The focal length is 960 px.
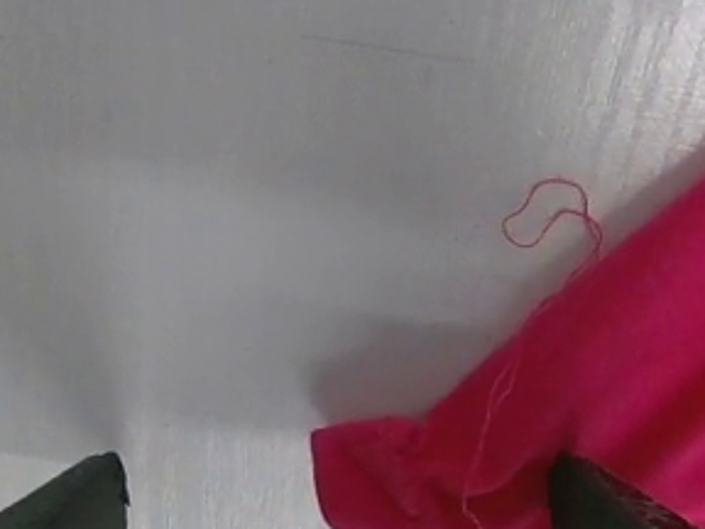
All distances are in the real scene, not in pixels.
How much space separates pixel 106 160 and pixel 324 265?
3.4 cm

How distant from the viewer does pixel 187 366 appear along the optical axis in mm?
146

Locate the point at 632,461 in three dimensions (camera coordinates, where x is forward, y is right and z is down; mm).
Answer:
(144, 43, 30)

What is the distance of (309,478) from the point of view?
15.4cm

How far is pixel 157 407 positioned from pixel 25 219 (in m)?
0.035

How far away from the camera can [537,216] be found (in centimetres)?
13.7

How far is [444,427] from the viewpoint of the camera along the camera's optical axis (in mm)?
141

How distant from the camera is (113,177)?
134mm

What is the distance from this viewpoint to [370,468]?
13.8 cm

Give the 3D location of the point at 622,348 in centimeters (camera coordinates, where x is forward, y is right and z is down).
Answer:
(13.8, 3.9, 1.2)

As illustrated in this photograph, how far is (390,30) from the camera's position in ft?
0.417

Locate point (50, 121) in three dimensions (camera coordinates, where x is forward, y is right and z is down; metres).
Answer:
(0.131, -0.041, -0.019)

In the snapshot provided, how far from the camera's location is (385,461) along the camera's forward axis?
0.138 metres

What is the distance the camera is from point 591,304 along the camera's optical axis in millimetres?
136

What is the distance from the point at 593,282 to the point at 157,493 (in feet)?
0.253

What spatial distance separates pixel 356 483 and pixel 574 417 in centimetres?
3.4

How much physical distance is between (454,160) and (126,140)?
4.5cm

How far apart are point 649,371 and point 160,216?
2.90 inches
